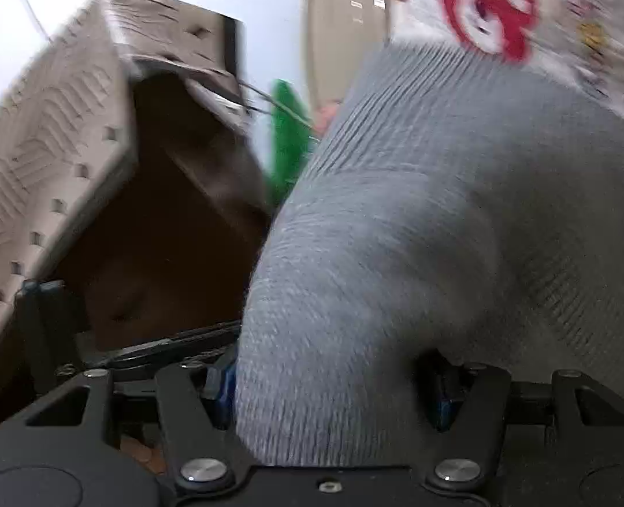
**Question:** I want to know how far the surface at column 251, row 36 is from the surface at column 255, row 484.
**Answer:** About 117.8 centimetres

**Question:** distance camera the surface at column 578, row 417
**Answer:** About 6.6 centimetres

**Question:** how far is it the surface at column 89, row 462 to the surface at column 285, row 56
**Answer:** About 112.5 centimetres

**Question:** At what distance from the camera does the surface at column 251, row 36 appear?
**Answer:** About 104.5 centimetres

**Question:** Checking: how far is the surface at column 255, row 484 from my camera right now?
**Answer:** About 5.6 centimetres

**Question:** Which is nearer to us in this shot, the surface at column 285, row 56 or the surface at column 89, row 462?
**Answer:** The surface at column 89, row 462

